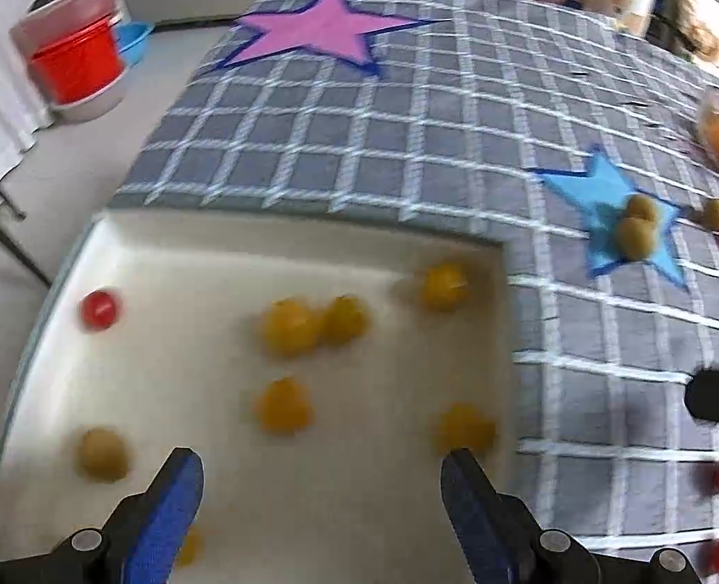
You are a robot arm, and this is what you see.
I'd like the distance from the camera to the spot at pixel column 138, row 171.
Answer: 26 centimeters
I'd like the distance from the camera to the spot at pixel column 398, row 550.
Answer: 14 centimeters
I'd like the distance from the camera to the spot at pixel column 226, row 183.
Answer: 25 centimeters
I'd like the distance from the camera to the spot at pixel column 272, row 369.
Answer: 18 centimeters
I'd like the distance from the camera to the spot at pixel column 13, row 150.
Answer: 110 centimeters
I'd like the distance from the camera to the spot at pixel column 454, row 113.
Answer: 29 centimeters
